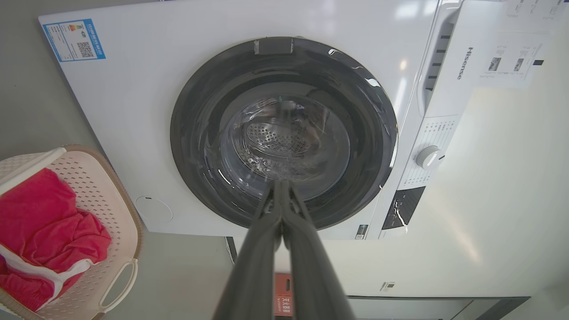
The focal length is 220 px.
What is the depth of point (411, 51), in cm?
44.9
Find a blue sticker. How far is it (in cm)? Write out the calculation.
Position in the image: (74, 40)
Edge pixels: (71, 21), (76, 60)
Span in pixels = sqrt((76 - 71)^2 + (60 - 21)^2) = 39 px
Real span ≈ 8.1 cm
Depth = focal length * real span / span in pixels = 220 * 8.1 / 39 = 45.7 cm
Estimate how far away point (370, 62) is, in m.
0.456
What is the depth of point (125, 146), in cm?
58.7
